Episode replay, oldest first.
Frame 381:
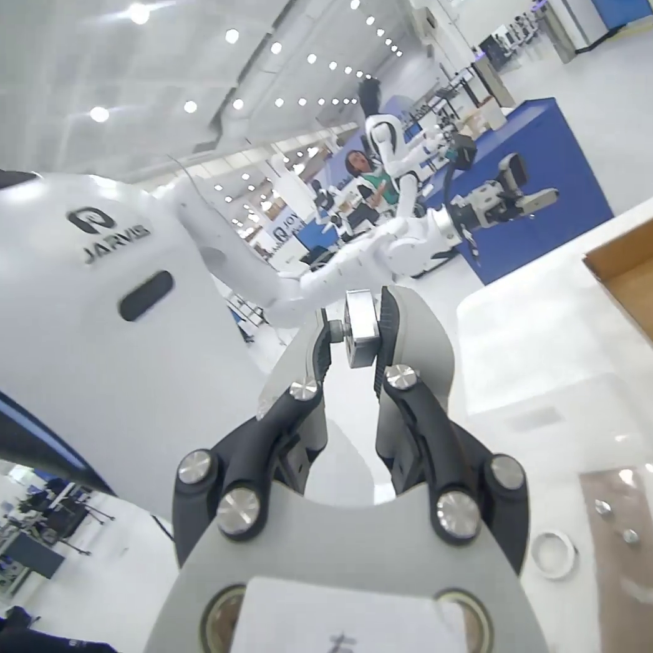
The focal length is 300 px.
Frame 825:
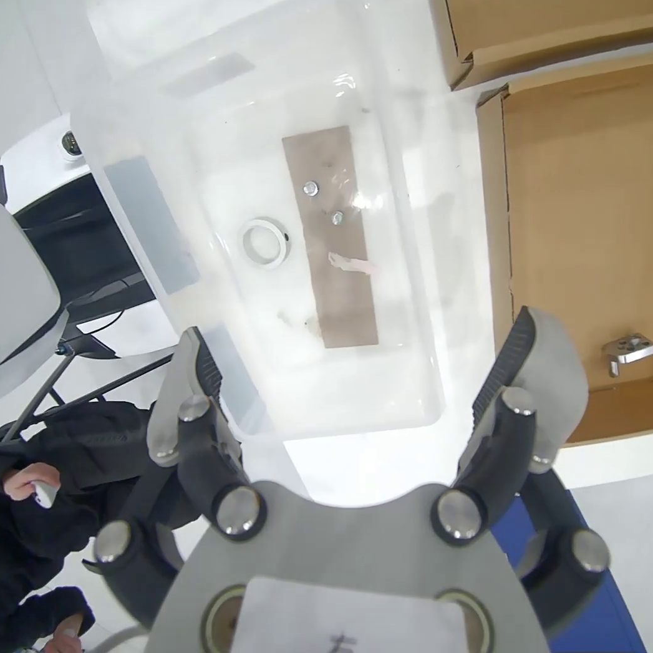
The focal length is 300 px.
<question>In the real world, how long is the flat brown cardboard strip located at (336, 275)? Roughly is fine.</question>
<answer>It comes to about 21 cm.</answer>
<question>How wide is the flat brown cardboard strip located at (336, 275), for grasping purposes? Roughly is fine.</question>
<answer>6 cm wide.</answer>
